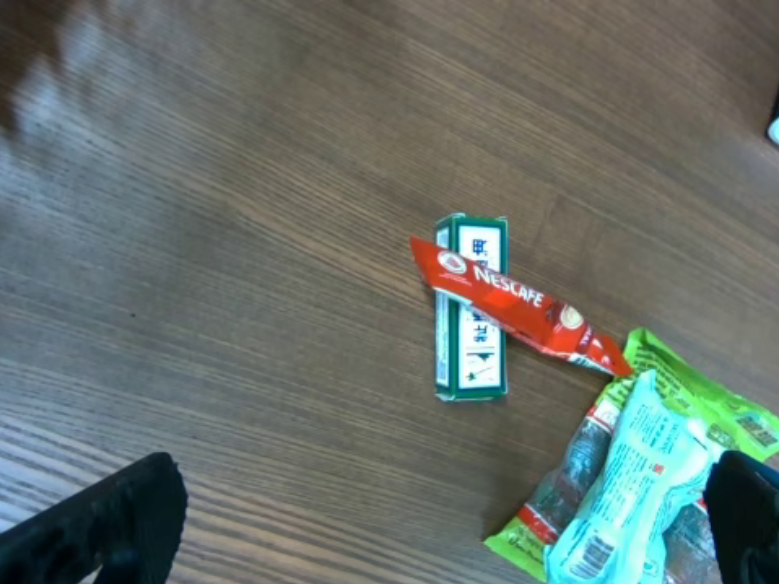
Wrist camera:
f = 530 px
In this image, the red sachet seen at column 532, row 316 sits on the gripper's right.
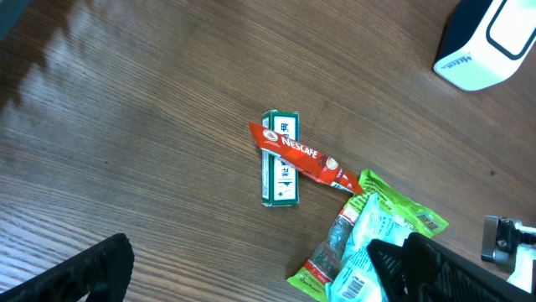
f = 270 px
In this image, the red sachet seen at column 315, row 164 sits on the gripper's right.
